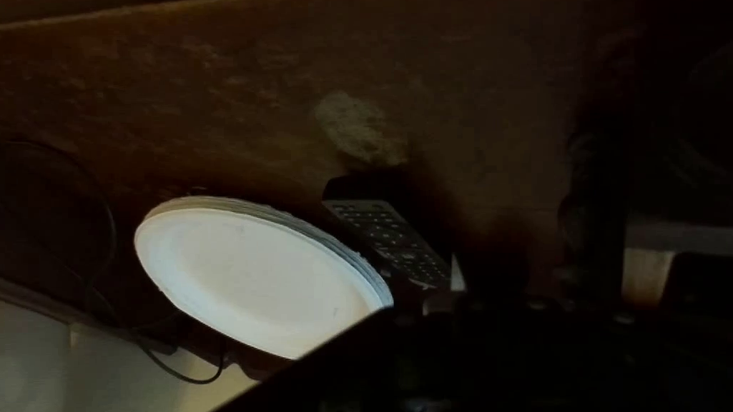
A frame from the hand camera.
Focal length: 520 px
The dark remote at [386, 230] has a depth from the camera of 36.3 centimeters.
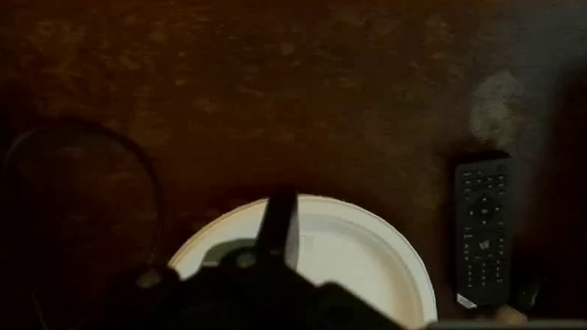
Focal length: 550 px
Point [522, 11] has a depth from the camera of 42.8 centimeters.
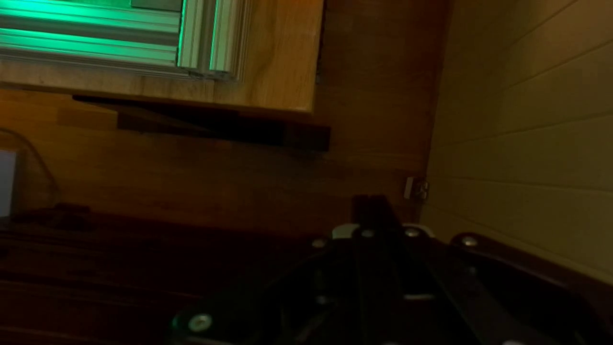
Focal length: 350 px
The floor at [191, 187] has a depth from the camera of 116.4 centimeters.
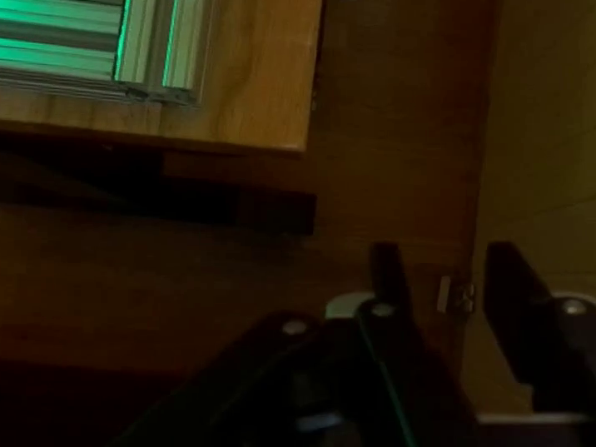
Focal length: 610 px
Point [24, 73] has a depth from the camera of 32.0 centimeters.
